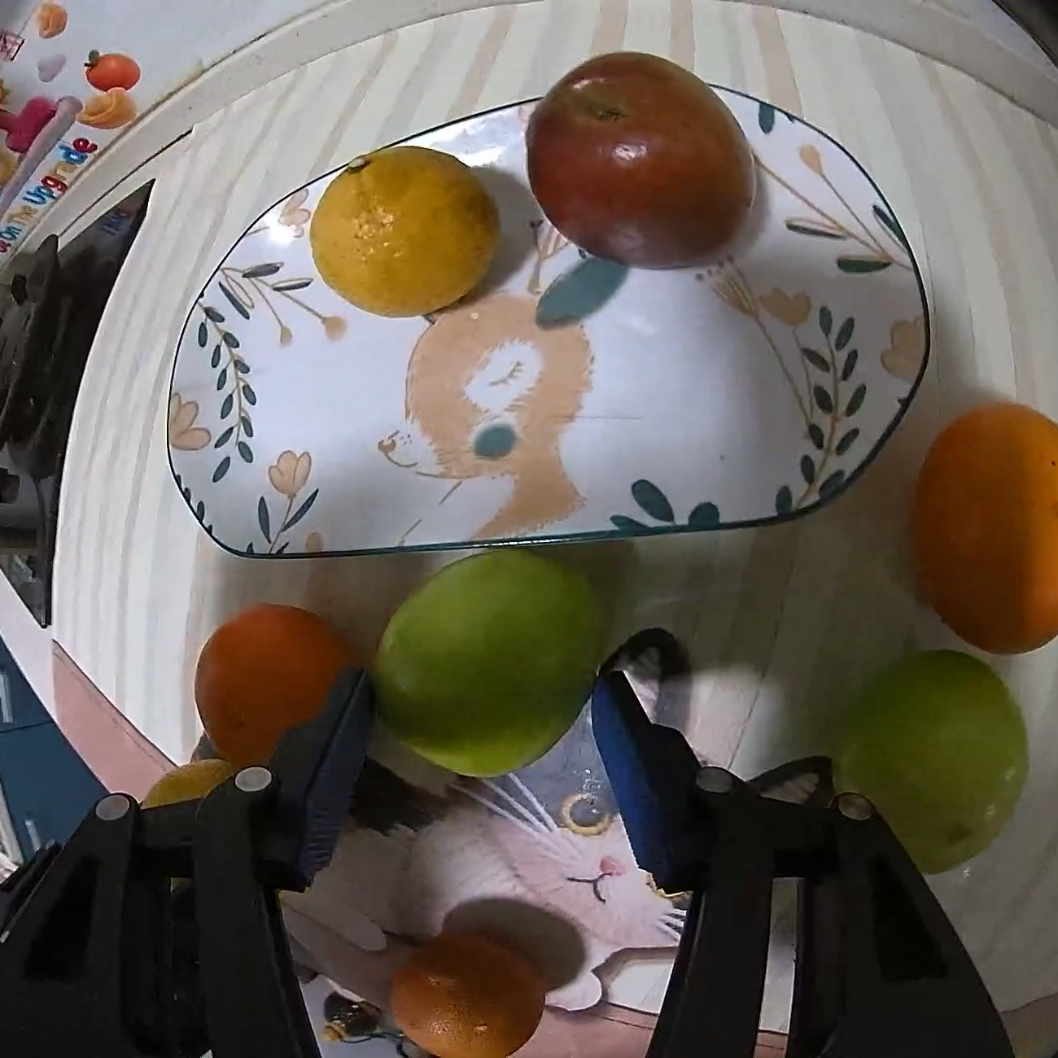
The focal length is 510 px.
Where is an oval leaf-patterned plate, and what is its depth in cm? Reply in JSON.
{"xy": [591, 398], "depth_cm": 13.9}
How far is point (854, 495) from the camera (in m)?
0.12
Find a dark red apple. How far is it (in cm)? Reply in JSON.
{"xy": [640, 167], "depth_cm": 8.6}
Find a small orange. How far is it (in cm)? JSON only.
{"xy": [265, 674], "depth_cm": 13.8}
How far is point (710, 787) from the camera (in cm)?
7.1
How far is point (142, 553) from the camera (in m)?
0.24
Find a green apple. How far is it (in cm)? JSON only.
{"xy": [487, 662], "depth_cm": 10.6}
